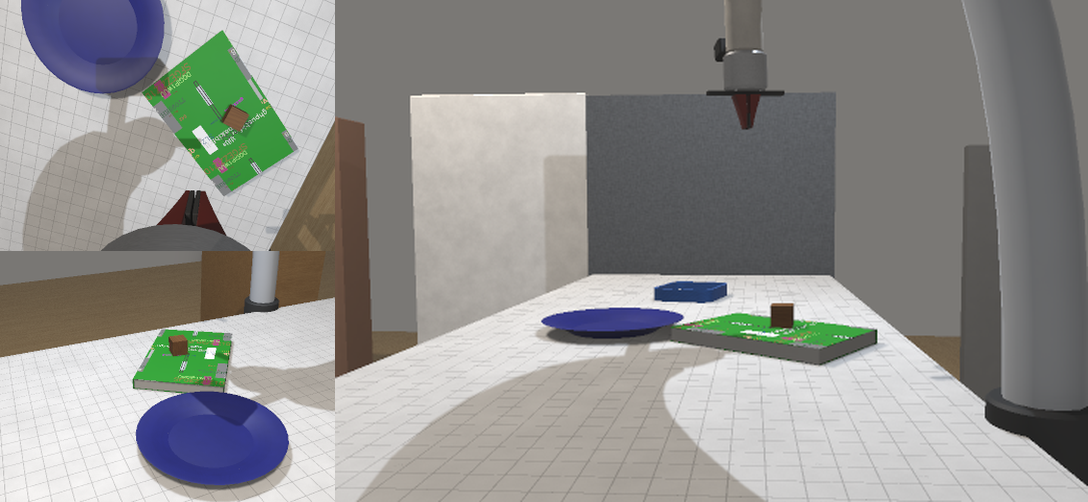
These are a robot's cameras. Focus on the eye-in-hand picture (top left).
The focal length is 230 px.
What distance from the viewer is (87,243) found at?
48.1 cm

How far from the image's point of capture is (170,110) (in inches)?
14.75

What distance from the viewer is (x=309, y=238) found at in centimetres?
129.2

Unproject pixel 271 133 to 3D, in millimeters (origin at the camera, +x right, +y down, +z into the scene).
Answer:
(176, 14, 352)

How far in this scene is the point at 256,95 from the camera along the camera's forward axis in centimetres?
34.5

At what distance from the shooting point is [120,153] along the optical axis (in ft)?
1.401

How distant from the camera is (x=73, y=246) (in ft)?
1.600

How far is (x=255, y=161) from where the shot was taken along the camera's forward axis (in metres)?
0.367

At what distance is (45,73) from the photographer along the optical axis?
0.419 metres

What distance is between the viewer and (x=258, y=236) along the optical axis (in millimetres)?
416
